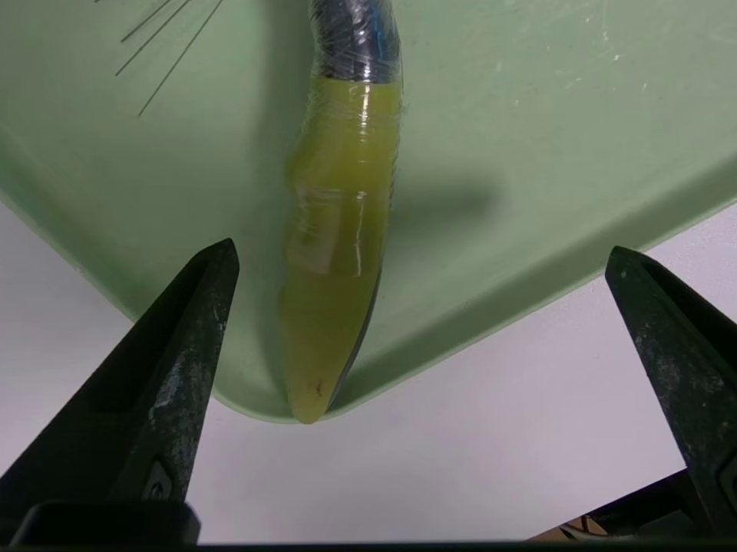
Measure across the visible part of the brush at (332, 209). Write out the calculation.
Actual span ~ 2.4 cm
Endpoints: (295, 205), (389, 216)
Span in the image = sqrt((389 - 295)**2 + (216 - 205)**2) = 95 px
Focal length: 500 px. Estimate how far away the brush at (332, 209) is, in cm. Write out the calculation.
Distance from the camera = focal length * actual span / span in the image = 500 * 2.4 / 95 = 12.6 cm
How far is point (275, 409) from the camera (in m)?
0.18
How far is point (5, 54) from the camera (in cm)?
12.7
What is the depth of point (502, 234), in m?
0.16
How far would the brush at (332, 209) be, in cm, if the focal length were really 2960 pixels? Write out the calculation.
Distance from the camera = focal length * actual span / span in the image = 2960 * 2.4 / 95 = 74.8 cm
